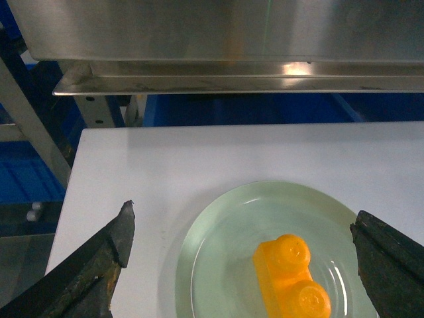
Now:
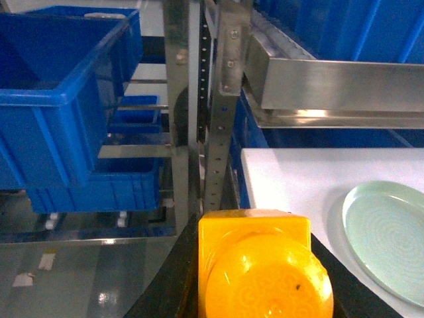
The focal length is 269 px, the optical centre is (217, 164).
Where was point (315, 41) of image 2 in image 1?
out of view
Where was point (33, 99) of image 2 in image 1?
out of view
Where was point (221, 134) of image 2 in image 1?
[96, 108]
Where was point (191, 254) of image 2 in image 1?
on the gripper
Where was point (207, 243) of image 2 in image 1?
moved
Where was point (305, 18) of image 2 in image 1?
out of view
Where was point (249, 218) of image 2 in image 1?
moved
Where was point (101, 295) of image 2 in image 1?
hidden
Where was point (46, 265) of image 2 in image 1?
out of view
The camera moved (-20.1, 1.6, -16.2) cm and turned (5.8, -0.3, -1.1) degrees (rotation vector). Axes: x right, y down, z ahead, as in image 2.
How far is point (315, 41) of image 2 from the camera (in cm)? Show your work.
Match in image 1: out of view, so can't triangulate
Estimated depth ≈ 37.6 cm
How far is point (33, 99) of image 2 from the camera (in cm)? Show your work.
Match in image 1: out of view, so can't triangulate
Estimated depth ≈ 33.2 cm
